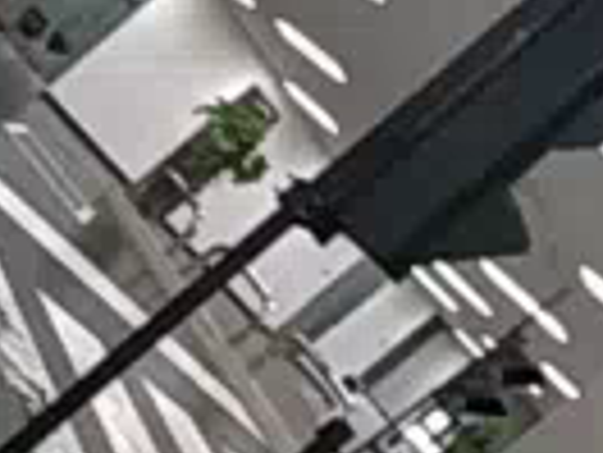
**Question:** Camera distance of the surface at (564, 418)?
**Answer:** 7.7 feet

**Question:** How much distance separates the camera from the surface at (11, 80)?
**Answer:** 22.0 feet

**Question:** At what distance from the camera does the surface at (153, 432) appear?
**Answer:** 15.9 feet

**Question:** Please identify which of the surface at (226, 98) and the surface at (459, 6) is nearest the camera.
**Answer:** the surface at (459, 6)

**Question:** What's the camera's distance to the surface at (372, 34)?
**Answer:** 21.5 feet

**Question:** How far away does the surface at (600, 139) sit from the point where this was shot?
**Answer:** 7.0 feet

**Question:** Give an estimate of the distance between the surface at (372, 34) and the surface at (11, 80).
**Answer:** 8.2 feet

